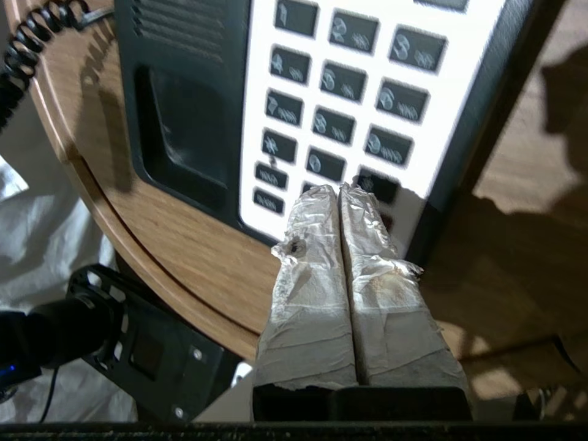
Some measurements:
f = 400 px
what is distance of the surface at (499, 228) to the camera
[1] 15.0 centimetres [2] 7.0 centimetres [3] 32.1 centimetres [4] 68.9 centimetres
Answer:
1
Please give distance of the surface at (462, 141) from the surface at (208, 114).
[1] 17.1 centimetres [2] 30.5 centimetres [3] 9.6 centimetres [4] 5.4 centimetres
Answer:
3
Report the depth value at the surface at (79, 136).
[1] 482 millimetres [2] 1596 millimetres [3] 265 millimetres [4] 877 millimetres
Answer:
3
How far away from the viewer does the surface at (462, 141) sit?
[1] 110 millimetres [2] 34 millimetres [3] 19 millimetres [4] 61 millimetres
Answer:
1
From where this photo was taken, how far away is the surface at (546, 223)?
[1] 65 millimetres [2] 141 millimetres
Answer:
2
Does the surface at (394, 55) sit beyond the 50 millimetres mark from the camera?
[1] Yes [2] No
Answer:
1
